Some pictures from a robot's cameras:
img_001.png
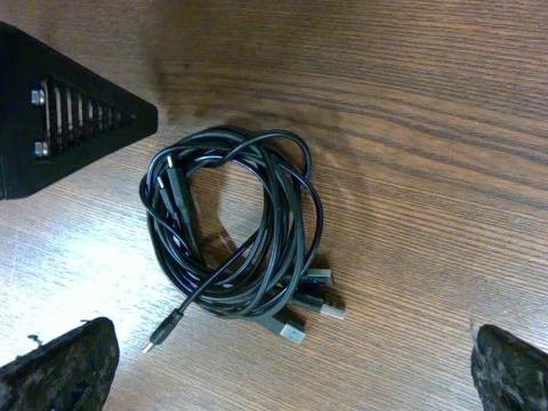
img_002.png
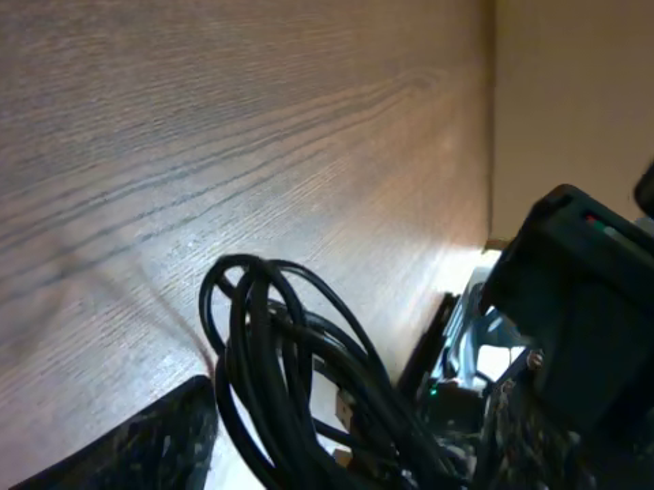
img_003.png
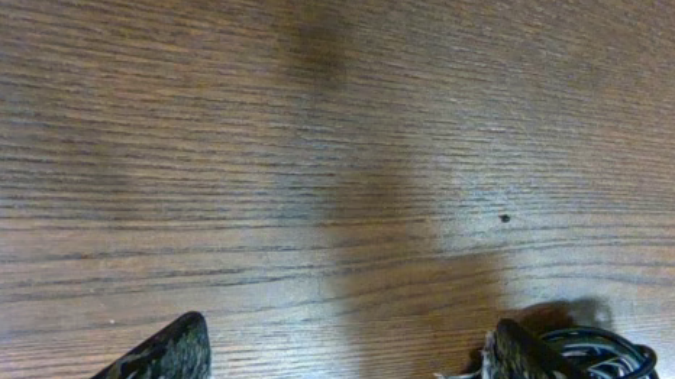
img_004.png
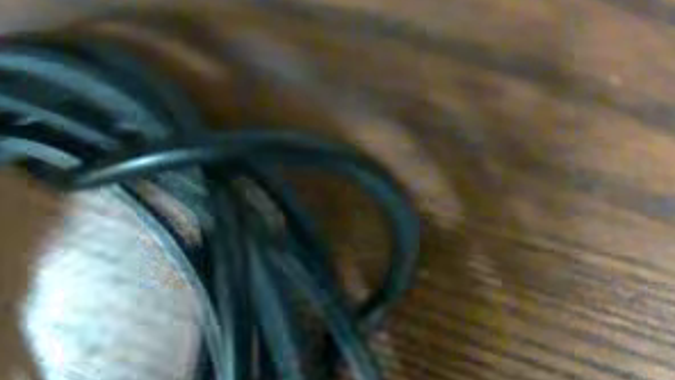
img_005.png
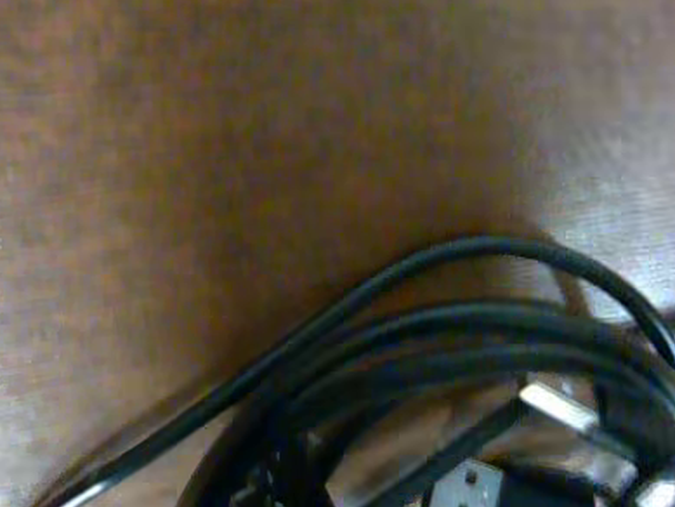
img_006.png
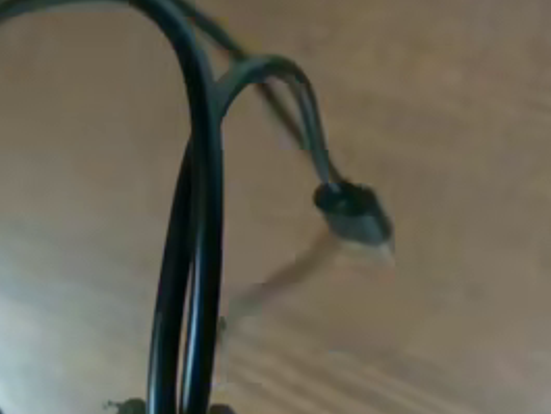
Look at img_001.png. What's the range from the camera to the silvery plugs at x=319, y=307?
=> I'd say 20.1cm.
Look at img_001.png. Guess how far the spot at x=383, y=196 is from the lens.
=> I'd estimate 18.8cm.
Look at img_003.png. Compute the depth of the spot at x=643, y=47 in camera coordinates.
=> 13.9cm.
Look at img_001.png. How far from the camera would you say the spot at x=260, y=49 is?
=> It's 20.3cm away.
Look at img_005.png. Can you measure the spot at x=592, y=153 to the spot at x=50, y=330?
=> It's about 8.7cm.
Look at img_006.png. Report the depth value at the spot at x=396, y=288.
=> The spot at x=396, y=288 sits about 33.1cm away.
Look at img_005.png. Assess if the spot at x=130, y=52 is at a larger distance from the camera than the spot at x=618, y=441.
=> no
